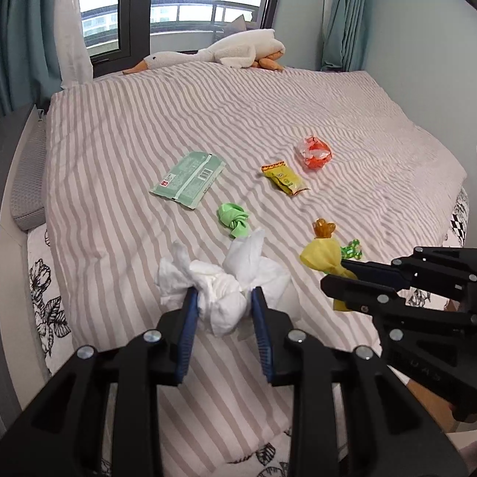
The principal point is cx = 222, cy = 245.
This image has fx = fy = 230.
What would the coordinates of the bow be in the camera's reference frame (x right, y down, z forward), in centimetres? [6.4, 1.1, 14.5]
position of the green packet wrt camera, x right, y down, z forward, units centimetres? [-6.7, -10.4, 39.1]
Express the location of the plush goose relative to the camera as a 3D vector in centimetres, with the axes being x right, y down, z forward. [-0.5, -83.3, 76.7]
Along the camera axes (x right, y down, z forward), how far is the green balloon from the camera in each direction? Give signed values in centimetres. [1.3, -3.0, 34.3]
